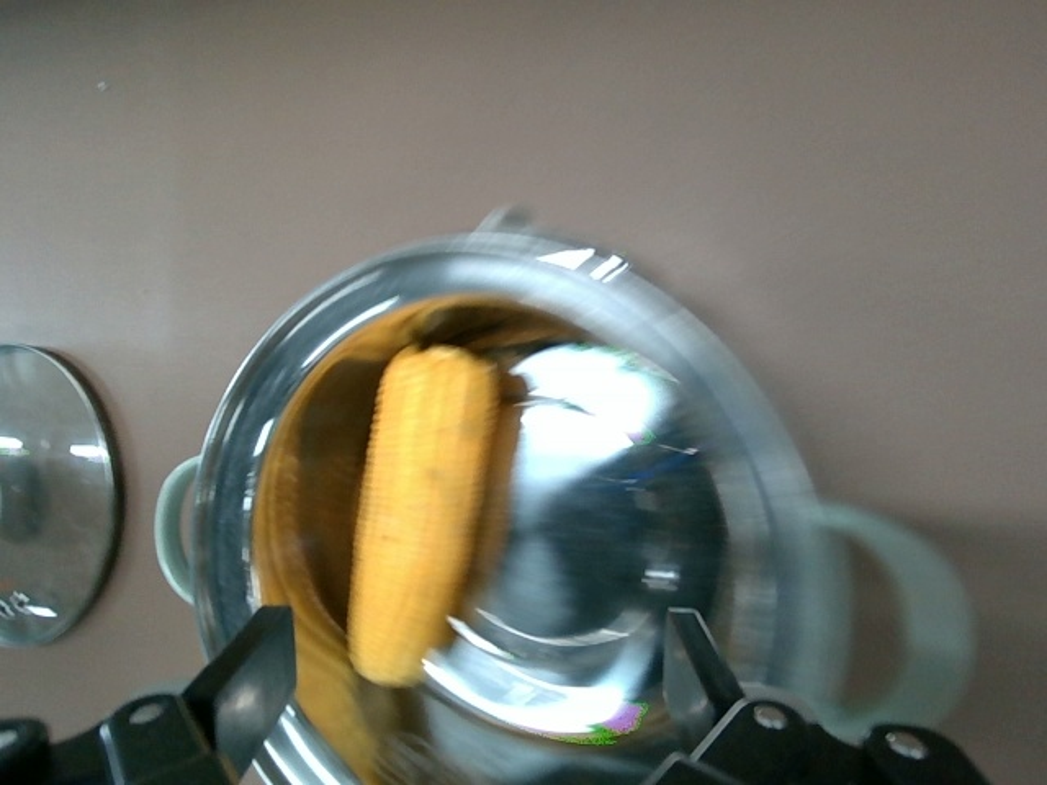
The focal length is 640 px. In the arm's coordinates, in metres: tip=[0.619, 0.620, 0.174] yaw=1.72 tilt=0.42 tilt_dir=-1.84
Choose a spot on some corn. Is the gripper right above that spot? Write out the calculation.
Corn: at (437, 391)
Spot straight below the gripper: (624, 532)
Offset right in the image ≈ -0.074 m
Offset up in the image ≈ 0.068 m
Image right, in the arm's axes = (cos(yaw), sin(yaw)) = (cos(1.72), sin(1.72)) = (-0.149, 0.989)
Image up, in the arm's axes = (-sin(yaw), cos(yaw)) = (-0.989, -0.149)
Move = offset right * image right + offset up * image up = -0.074 * (-0.149, 0.989) + 0.068 * (-0.989, -0.149) = (-0.056, -0.083) m
New position = tip + move = (0.619, 0.620) + (-0.056, -0.083) = (0.563, 0.537) m
Distance to move = sqrt((-0.056)^2 + (-0.083)^2) = 0.100 m
Lined up (within 0.02 m)? 0.100 >= 0.02, so no
